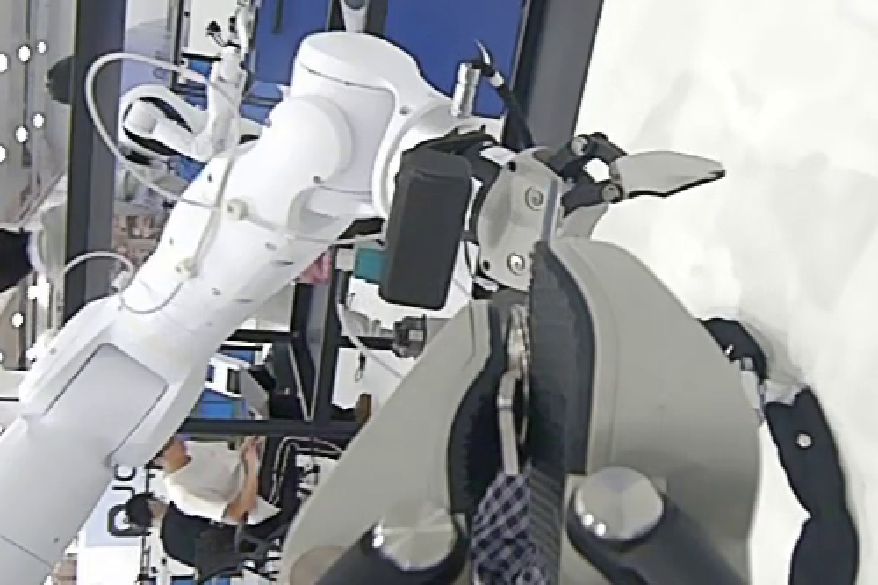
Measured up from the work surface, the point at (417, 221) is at 9.9 in.
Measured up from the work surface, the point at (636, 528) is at 12.0 in.
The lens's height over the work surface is 13.7 in.
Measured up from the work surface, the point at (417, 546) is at 12.7 in.
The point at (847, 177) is 0.0 in above the work surface.
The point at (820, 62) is 0.0 in above the work surface.
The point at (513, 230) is 7.1 in above the work surface.
